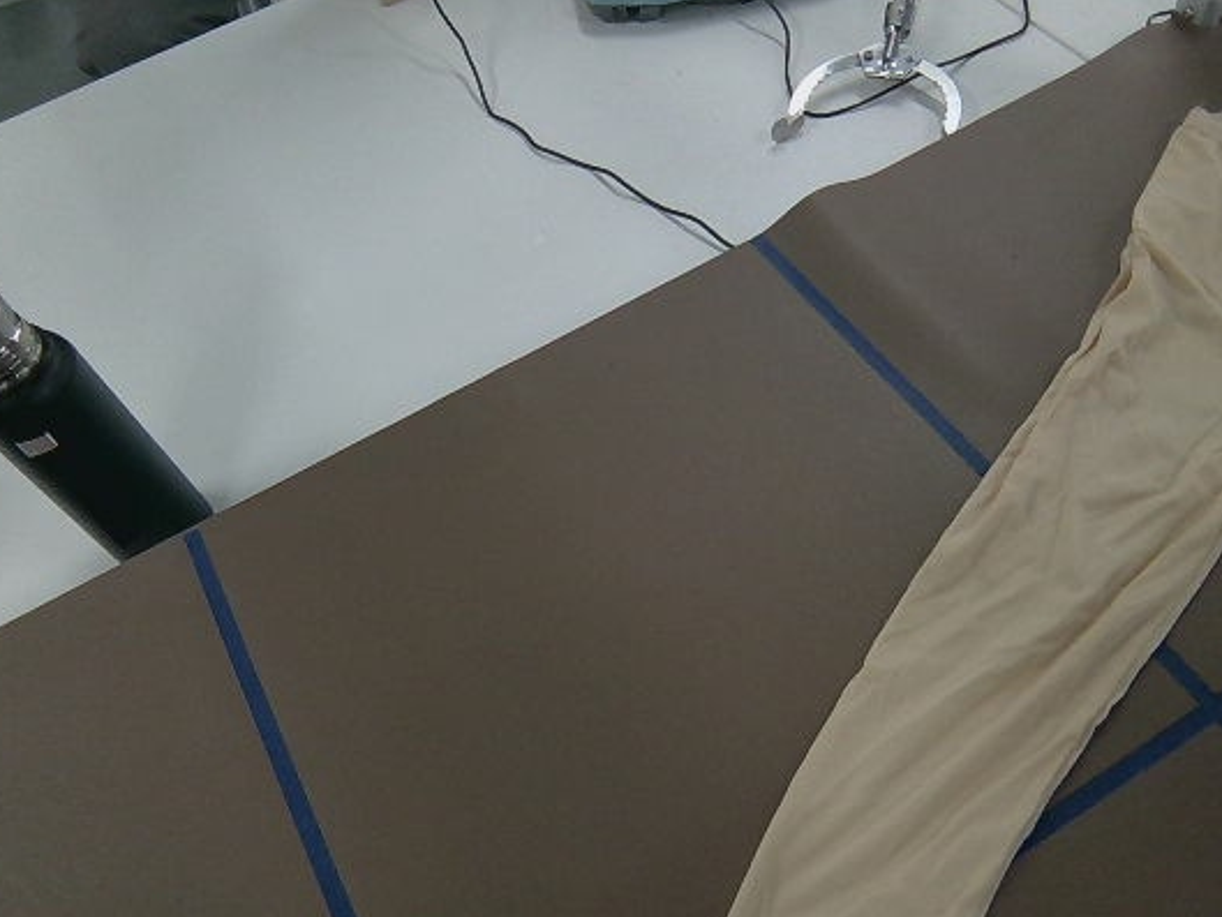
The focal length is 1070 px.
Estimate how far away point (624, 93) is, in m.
0.98
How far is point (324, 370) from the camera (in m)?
0.84
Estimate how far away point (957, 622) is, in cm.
54.9
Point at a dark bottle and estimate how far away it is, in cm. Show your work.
Pixel: (28, 391)
Edges: (14, 464), (99, 379)
Span in pixels = √((99 − 14)² + (464 − 379)²) = 120 px
Physical span ≈ 6.8 cm
Depth = focal length × physical span / span in pixels = 1070 × 6.8 / 120 = 60.6 cm
